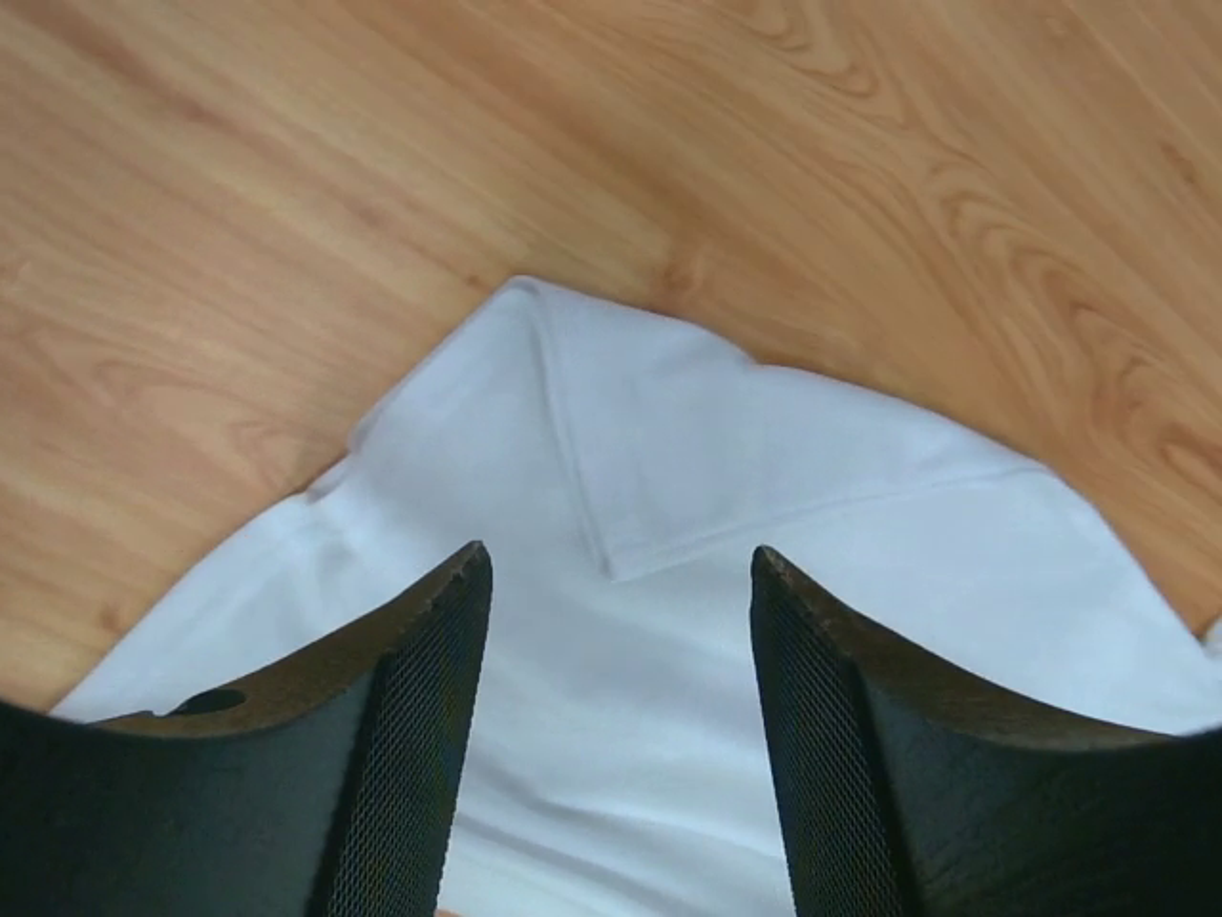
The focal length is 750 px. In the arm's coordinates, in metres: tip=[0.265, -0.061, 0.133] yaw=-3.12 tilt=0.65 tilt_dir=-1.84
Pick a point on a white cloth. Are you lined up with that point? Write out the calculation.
White cloth: at (621, 457)
Where the gripper would land, going straight down: (547, 439)
Gap right in the picture: about 0.028 m
Gap up in the picture: about -0.009 m
Picture right, in the arm's axes = (cos(yaw), sin(yaw)) = (cos(-3.12), sin(-3.12)) = (-1.000, -0.022)
Picture up, in the arm's axes = (-sin(yaw), cos(yaw)) = (0.022, -1.000)
Move = gap right * picture right + gap up * picture up = 0.028 * (-1.000, -0.022) + (-0.009) * (0.022, -1.000) = (-0.028, 0.008) m
New position = tip + move = (0.265, -0.061) + (-0.028, 0.008) = (0.237, -0.053) m
Length of the move = sqrt((-0.028)^2 + 0.008^2) = 0.029 m
Lined up (within 0.02 m)? 0.029 >= 0.02, so no
